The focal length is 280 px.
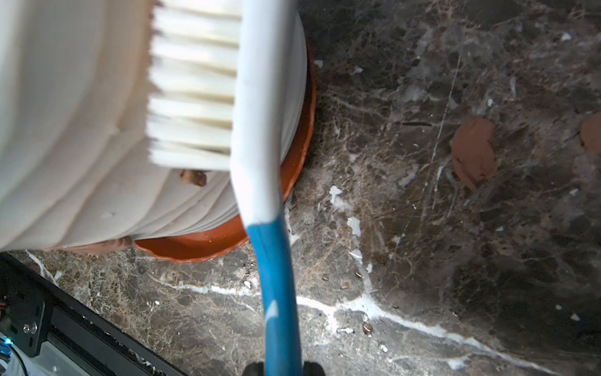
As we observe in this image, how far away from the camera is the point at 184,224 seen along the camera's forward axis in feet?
0.495

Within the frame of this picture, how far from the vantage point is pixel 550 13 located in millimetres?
175

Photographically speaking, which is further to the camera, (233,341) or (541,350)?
(233,341)

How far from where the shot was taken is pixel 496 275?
0.169m

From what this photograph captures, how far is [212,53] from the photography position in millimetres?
66

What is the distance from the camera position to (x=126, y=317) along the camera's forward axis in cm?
25.1

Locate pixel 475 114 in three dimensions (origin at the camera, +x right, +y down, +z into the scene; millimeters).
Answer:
(103, -39, 181)

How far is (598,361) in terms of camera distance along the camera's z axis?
0.499 feet

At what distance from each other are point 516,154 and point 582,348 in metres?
0.101

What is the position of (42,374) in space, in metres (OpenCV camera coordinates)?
(-0.285, 0.191, 0.277)

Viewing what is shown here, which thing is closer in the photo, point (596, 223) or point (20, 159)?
point (20, 159)

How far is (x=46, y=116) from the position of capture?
0.059m

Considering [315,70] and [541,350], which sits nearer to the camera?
[541,350]

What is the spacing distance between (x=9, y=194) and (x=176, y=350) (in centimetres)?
21.4

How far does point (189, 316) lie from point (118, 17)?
0.735ft

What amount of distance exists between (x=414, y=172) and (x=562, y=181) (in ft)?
0.240

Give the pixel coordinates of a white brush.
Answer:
[259,127]

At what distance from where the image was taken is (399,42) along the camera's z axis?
199 millimetres
